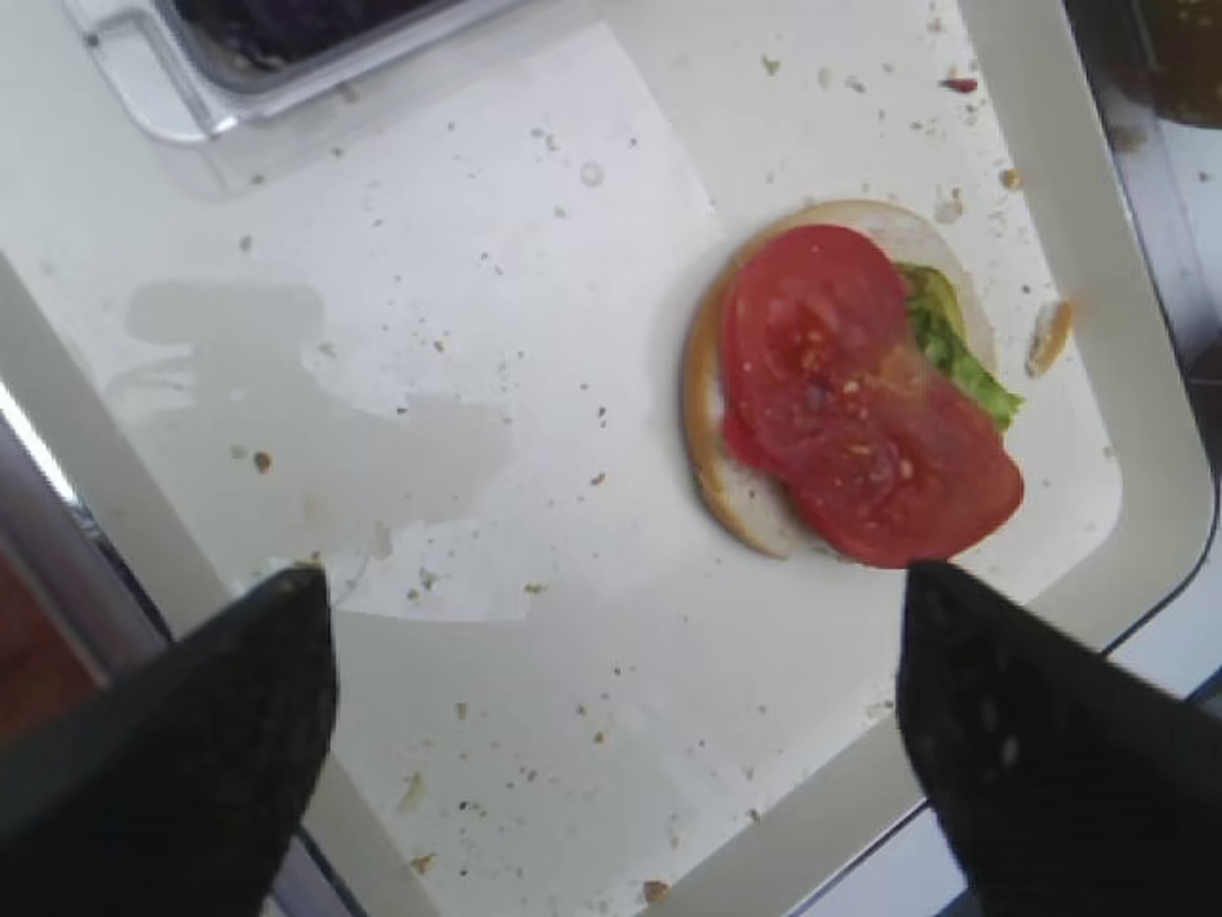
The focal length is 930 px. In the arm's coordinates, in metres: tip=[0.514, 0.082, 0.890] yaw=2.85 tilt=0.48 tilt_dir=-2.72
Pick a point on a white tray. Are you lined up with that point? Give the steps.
White tray: at (608, 163)
Where the gripper would land: (448, 508)
Error right in the image ≈ 0.038 m
Error up in the image ≈ 0.081 m
Image right, in the arm's axes = (cos(yaw), sin(yaw)) = (cos(2.85), sin(2.85)) = (-0.958, 0.287)
Image up, in the arm's axes = (-sin(yaw), cos(yaw)) = (-0.287, -0.958)
Move = error right * image right + error up * image up = 0.038 * (-0.958, 0.287) + 0.081 * (-0.287, -0.958) = (-0.060, -0.067) m
Goal = tip + move = (0.514, 0.082) + (-0.060, -0.067) = (0.454, 0.015) m
Distance to move = sqrt((-0.060)^2 + (-0.067)^2) = 0.090 m
Lined up (within 0.02 m)? 0.090 >= 0.02, so no
